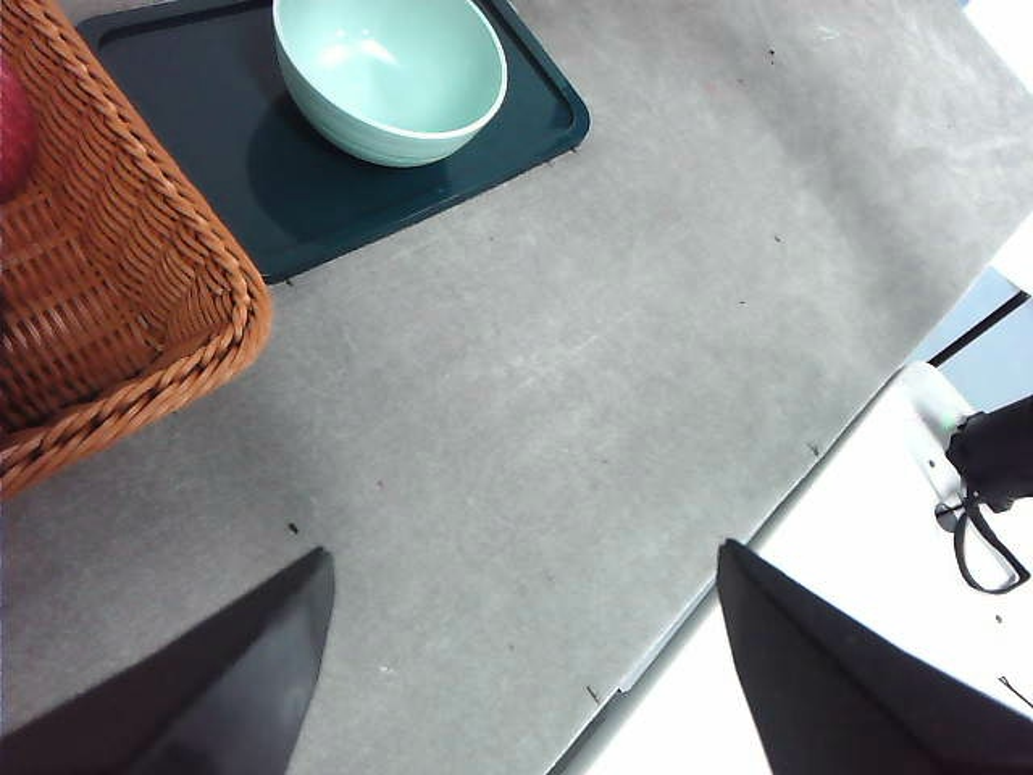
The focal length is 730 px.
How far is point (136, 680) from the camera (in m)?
0.082
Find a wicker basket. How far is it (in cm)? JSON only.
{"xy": [134, 299], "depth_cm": 31.7}
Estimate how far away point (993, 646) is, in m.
0.467
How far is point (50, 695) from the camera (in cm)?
26.5
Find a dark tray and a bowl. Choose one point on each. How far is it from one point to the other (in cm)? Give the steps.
Dark tray: at (191, 60), depth ≈ 38.5 cm
Bowl: at (396, 79), depth ≈ 43.1 cm
Gap in the image plane ≈ 9.9 cm
Depth gap = 43.1 - 38.5 = 4.6 cm
Straight-line distance = √(gap in the image plane² + depth gap²) = √(9.9² + 4.6²) = 10.9 cm
